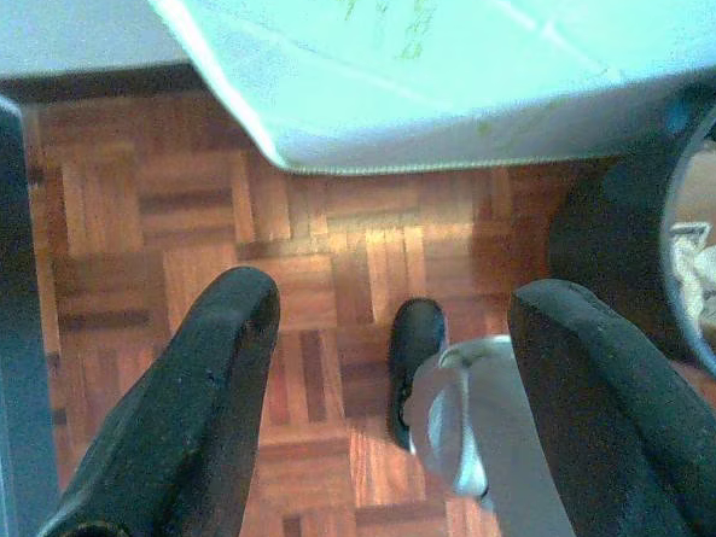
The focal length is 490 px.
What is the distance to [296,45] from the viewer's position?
307 millimetres

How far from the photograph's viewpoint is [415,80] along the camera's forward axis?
0.36m

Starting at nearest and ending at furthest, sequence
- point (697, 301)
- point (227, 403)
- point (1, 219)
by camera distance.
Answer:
1. point (227, 403)
2. point (697, 301)
3. point (1, 219)

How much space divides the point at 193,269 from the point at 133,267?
0.08 meters

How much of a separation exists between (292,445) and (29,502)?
321 mm

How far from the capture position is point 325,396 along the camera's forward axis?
0.64 meters

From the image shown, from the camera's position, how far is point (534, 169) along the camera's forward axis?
0.63 meters

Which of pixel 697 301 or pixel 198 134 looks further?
pixel 198 134

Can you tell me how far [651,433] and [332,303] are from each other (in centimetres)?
58.2

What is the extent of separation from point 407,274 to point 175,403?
583mm

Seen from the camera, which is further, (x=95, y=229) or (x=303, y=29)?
(x=95, y=229)

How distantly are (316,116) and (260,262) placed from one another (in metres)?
0.27

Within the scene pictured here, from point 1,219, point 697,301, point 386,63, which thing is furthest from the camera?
point 1,219

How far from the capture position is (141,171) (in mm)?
635

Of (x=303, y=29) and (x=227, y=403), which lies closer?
(x=227, y=403)

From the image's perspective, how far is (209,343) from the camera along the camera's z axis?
70 mm

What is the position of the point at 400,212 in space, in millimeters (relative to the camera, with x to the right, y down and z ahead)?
(55, -71, 637)

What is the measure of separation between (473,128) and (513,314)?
421 mm

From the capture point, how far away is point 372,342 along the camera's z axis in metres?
0.65

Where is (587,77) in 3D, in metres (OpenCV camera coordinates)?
(0.180, -0.150, 0.382)

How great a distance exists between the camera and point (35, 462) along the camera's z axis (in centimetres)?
60.7

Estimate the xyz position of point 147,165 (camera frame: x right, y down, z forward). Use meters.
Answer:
(-0.273, -0.133, 0.634)

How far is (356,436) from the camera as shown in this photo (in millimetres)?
640
